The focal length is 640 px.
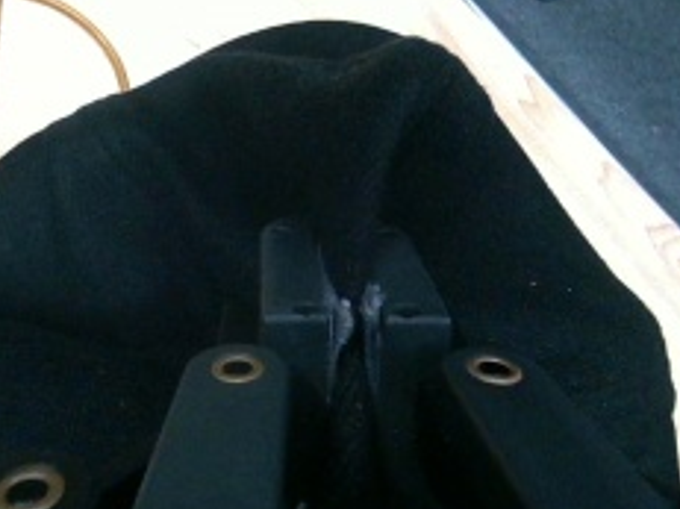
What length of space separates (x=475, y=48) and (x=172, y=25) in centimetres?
21.1

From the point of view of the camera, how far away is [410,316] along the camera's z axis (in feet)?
0.274

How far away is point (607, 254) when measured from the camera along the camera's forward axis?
1.439 ft

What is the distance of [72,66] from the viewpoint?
357mm

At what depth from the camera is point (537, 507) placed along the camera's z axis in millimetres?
56

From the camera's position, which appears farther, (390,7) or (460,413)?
(390,7)

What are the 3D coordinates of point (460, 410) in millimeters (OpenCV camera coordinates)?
(12, 16, 69)

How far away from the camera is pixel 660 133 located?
4.428 ft

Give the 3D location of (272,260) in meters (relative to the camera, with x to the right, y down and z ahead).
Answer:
(-0.011, 0.001, 0.097)

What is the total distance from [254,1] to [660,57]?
1269 millimetres

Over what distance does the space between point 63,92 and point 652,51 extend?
1384 mm

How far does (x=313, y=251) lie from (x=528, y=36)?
4.430ft

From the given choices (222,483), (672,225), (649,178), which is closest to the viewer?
(222,483)

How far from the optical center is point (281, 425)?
64 mm

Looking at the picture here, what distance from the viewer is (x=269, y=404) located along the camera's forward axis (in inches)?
2.62

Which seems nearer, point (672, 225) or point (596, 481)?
point (596, 481)

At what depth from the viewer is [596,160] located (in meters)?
0.462
